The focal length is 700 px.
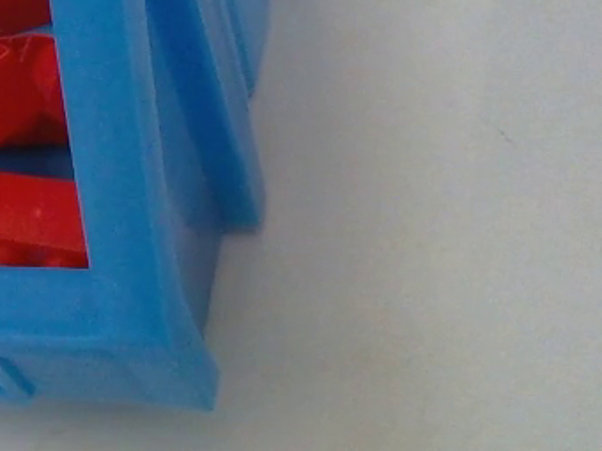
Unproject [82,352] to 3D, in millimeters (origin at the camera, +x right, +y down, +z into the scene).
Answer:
(-39, 23, 122)

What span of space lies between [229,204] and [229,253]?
15 millimetres

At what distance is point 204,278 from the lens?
0.178 m

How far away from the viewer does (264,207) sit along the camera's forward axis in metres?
0.199

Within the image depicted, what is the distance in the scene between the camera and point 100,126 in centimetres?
10.2

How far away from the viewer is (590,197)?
187 mm

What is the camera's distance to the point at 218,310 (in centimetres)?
18.2

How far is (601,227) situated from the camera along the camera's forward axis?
0.182 meters

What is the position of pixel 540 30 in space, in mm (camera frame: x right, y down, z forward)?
(77, -63, 225)

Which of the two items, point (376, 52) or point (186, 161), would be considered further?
point (376, 52)

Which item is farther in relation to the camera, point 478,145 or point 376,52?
point 376,52

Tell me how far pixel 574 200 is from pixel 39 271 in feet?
0.444

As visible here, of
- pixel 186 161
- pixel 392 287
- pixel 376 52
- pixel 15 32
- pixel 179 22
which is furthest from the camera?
pixel 15 32

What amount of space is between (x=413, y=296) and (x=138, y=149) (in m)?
0.095

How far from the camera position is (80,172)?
4.14 inches

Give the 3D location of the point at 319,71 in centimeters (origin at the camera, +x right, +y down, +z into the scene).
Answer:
(0.6, -5.1, 22.8)

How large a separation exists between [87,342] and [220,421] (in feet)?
0.182

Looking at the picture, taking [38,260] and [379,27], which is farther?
[379,27]

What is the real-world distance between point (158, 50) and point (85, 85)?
0.127 feet

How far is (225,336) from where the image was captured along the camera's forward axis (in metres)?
0.177

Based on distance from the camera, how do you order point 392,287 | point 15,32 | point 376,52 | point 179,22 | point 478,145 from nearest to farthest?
point 179,22
point 392,287
point 478,145
point 376,52
point 15,32

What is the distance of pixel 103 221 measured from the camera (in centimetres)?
10.9

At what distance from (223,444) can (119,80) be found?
0.313 ft
